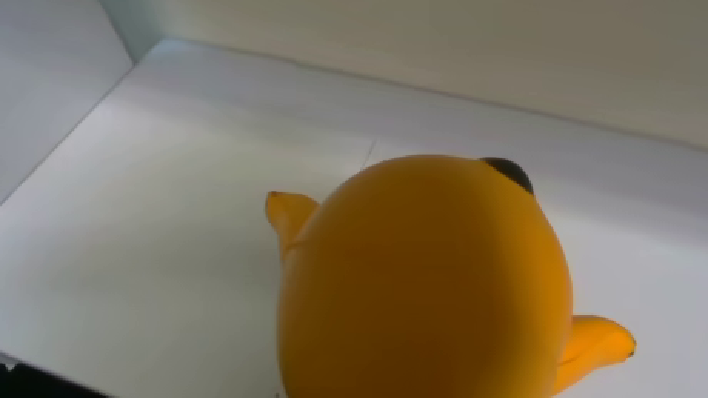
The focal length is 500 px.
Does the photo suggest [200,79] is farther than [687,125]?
Yes

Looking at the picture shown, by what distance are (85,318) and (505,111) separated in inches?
8.61

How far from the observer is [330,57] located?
0.925 feet

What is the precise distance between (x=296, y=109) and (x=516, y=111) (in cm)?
11.7

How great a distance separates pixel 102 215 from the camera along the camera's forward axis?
9.47 inches

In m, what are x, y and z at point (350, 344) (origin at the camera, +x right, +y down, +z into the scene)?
(0.000, 0.021, 0.072)

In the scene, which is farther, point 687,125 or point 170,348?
point 687,125

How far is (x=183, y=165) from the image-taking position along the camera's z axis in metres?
0.257

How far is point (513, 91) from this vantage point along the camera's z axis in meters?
0.252

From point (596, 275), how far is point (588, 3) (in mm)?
113

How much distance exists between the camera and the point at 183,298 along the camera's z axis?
0.687ft

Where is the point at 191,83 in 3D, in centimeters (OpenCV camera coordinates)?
(-9.3, -6.6, 29.5)

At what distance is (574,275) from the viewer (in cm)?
20.0

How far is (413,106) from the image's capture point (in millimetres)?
268

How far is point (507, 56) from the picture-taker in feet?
0.779

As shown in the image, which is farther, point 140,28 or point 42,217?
point 140,28

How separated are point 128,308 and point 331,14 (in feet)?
0.554

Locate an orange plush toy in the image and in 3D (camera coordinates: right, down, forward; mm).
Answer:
(425, 323), at (10, 18, 70)
